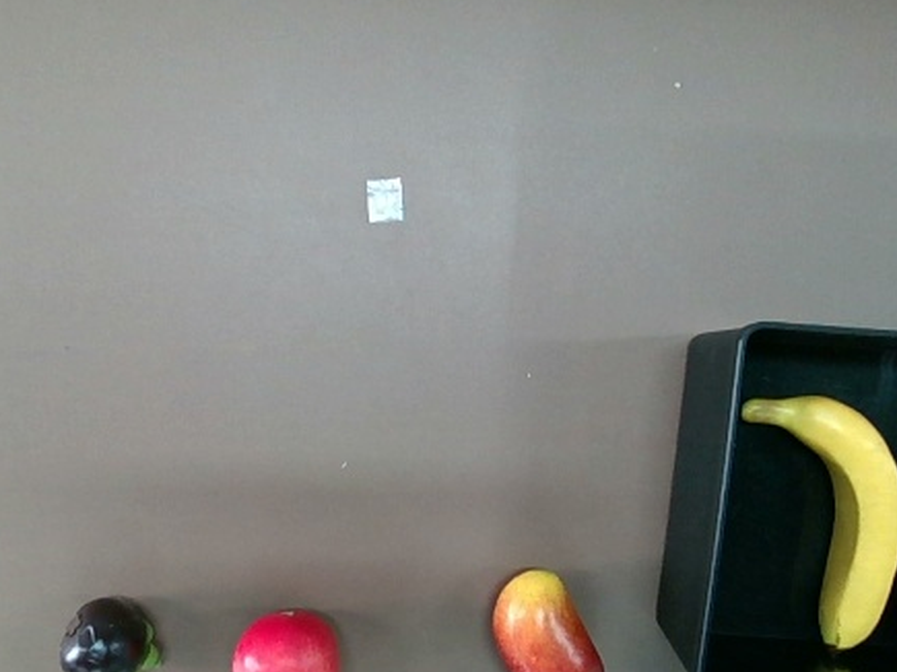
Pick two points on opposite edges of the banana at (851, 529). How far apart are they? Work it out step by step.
Real size ≈ 16.3 cm
Opposite edges: (803, 396), (882, 615)
Apparent size = sqrt((882 - 803)^2 + (615 - 396)^2) = 233 px
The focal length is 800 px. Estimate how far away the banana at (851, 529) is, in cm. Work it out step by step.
Distance = focal length * real size / apparent size = 800 * 16.3 / 233 = 56.0 cm
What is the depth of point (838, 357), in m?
0.563
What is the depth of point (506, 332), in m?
0.566
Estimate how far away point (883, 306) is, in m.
0.559
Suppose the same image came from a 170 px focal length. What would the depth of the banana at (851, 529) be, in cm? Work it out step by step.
Distance = focal length * real size / apparent size = 170 * 16.3 / 233 = 11.9 cm
